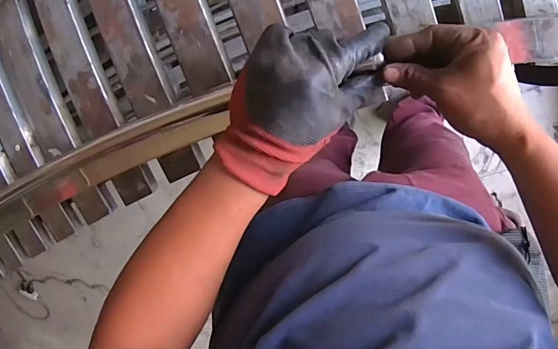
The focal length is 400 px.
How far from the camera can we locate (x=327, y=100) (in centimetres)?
32.0

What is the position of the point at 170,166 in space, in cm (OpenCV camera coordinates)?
(-13.1, -1.4, 47.9)

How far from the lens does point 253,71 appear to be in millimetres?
329

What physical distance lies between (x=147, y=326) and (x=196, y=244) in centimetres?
8.4

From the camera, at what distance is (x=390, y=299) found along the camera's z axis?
270mm

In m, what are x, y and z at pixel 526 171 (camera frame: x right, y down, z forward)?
(0.206, -0.011, 0.296)

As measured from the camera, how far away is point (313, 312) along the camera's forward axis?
291 mm

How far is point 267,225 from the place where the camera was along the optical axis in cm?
49.6

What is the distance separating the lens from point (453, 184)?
57.0 centimetres

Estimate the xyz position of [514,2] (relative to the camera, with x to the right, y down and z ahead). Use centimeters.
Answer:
(25.2, -21.6, 38.1)

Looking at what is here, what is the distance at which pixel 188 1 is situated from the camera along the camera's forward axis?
0.406 meters

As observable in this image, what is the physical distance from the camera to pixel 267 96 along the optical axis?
0.319 metres

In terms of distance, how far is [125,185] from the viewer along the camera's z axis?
499mm
